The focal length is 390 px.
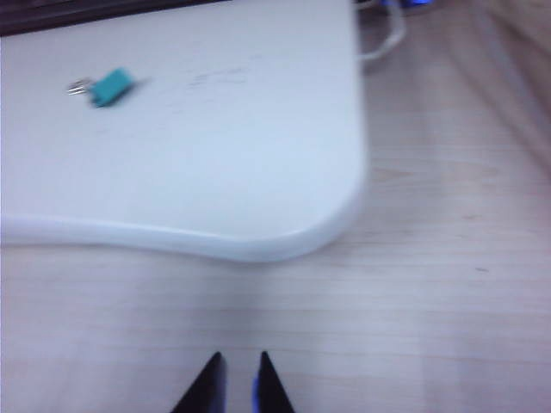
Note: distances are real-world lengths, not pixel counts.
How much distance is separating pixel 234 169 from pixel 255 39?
0.413ft

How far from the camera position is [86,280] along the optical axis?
236 mm

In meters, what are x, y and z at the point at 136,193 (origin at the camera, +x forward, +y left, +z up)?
(0.195, 0.072, 0.006)

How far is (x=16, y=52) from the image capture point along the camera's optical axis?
32.1cm

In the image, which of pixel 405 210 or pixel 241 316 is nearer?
pixel 241 316

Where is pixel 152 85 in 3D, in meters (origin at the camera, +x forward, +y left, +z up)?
(0.255, 0.083, 0.078)

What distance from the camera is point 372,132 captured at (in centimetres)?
28.1

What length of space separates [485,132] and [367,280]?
14.0 cm

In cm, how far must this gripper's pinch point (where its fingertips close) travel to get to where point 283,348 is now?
10.2

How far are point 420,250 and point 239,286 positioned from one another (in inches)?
4.00

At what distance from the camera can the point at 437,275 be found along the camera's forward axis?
20.4cm

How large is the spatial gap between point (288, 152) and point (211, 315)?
0.313 ft

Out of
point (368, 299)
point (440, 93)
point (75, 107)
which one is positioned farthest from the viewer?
point (440, 93)

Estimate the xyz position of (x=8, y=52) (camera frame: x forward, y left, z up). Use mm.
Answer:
(324, 226, 126)

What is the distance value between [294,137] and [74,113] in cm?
14.7

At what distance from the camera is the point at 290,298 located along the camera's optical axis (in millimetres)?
209

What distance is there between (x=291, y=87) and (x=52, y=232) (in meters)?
0.152

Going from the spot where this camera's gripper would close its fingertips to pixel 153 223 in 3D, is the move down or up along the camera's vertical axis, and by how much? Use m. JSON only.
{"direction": "up", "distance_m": 0.029}

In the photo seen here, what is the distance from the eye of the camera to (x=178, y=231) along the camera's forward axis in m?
0.176

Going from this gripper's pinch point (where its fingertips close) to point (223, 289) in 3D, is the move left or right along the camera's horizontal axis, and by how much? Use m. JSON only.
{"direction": "left", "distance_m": 0.023}

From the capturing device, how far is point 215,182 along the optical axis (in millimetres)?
191

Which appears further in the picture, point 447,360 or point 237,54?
point 237,54

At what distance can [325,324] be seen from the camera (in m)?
0.197

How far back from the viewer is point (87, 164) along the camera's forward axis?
0.705 feet

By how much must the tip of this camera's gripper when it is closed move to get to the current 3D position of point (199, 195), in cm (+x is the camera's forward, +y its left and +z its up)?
(9.1, 3.0, 4.2)

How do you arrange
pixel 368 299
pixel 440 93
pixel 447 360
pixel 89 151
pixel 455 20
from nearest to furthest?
pixel 447 360 < pixel 368 299 < pixel 89 151 < pixel 440 93 < pixel 455 20

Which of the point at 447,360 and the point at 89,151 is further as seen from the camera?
the point at 89,151
